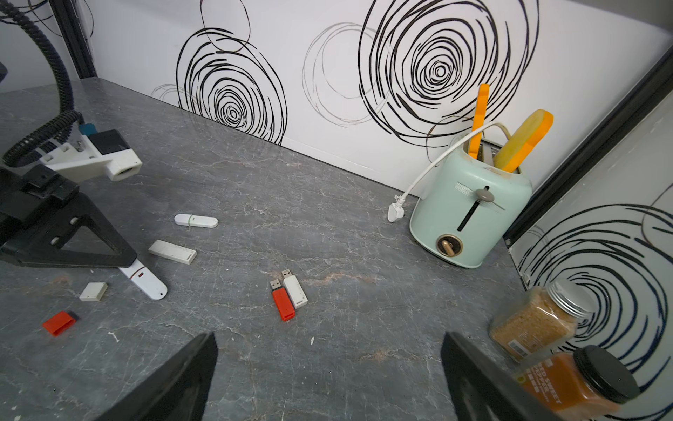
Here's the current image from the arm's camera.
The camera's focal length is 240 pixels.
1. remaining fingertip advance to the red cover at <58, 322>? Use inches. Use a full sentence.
The red cover at <58, 322> lies ahead of the gripper tips, along the gripper axis, by 3.8 inches.
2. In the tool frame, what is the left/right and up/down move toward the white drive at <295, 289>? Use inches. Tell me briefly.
The gripper should go 1.9 inches left and 5.7 inches down.
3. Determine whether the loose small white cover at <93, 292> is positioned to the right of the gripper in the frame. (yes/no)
No.
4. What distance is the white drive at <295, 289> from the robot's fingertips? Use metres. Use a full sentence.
The distance separating the white drive at <295, 289> from the fingertips is 0.232 metres.
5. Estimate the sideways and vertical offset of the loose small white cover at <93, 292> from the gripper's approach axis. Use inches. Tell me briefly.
Move the gripper 10.4 inches left and 4.1 inches down.
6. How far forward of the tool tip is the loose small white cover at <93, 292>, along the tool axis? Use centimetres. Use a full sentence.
The along-axis distance from the fingertips to the loose small white cover at <93, 292> works out to 12.9 centimetres.
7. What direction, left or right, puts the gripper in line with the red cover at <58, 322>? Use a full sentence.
To bring the tool in line with the red cover at <58, 322>, nudge it left.
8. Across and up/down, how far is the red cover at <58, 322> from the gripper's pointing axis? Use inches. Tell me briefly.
It's 10.7 inches left and 4.3 inches down.
